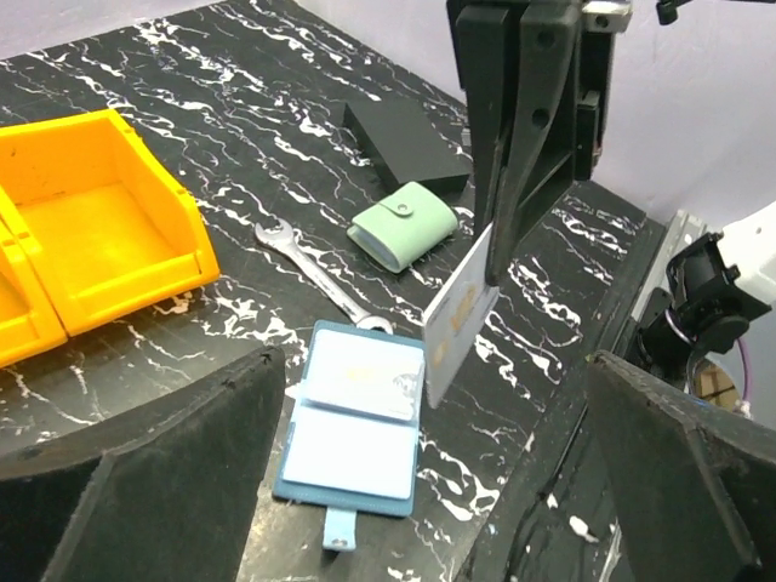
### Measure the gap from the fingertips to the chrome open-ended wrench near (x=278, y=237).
41.8 cm

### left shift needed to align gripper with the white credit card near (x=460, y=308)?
no

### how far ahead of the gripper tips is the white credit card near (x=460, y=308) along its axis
6.3 cm

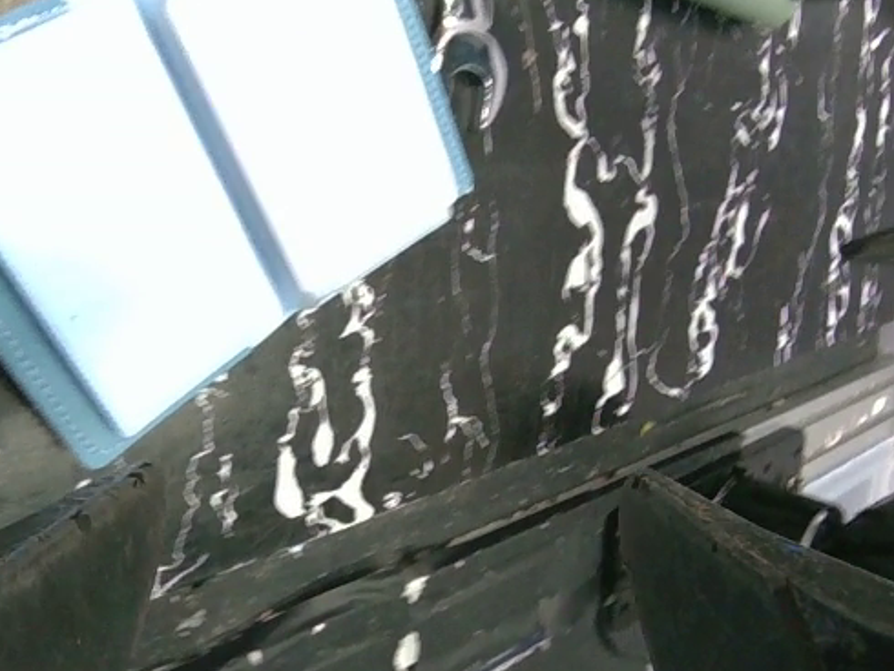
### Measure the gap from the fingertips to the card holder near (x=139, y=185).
10.6 cm

